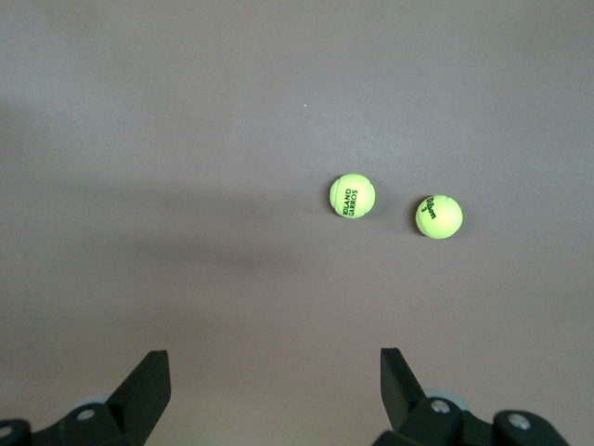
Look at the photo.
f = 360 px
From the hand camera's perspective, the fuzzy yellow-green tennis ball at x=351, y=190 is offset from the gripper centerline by 7cm up.
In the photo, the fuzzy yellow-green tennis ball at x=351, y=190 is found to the right of the gripper.
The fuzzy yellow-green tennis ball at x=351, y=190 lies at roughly 53cm from the camera.
